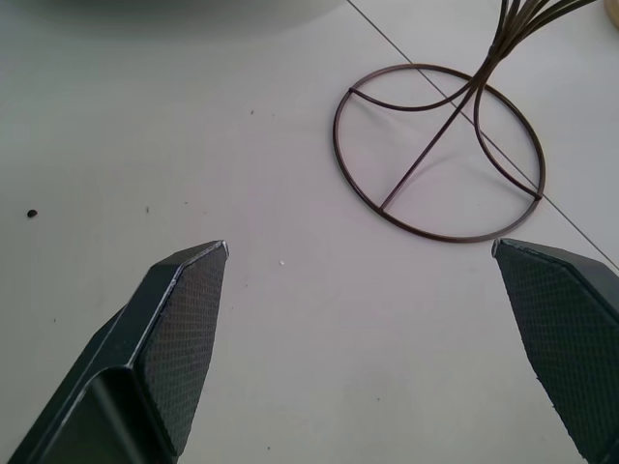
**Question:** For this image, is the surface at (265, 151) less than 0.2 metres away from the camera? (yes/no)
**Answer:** No

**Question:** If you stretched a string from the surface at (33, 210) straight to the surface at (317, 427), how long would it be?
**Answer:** Looks like 0.187 metres.

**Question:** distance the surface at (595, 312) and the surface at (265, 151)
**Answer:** Roughly 0.209 metres in a straight line.

